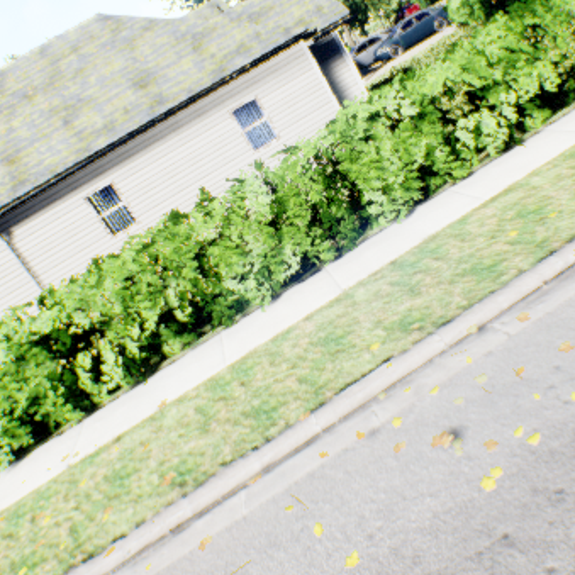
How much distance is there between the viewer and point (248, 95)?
1589 cm

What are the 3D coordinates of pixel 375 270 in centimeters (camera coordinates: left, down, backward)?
(-116, -27, -707)

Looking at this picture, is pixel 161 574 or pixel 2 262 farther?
pixel 2 262

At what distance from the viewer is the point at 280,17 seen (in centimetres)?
1636

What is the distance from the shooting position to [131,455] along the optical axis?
6550 millimetres

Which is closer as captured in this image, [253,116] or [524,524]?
[524,524]

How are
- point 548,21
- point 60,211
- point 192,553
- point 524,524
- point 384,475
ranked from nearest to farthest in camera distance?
point 524,524, point 384,475, point 192,553, point 548,21, point 60,211

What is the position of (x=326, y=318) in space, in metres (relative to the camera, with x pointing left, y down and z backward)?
(-0.48, 0.31, -6.70)

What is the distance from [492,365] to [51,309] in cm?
571

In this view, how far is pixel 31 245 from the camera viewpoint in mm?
16357

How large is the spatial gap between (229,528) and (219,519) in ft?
0.62

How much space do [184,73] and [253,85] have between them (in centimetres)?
220

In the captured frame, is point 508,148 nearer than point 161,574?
No

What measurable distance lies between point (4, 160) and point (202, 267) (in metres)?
11.4

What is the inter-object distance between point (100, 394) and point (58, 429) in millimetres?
806

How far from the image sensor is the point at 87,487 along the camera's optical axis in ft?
21.3

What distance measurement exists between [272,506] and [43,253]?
1401cm

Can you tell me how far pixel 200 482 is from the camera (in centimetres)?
537

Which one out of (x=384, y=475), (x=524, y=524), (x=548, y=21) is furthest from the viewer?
(x=548, y=21)

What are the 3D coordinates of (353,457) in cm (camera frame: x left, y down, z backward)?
(-55, 132, -468)

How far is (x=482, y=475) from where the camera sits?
3828 mm

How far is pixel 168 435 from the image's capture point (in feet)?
21.2

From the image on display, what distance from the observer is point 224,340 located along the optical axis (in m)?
7.88
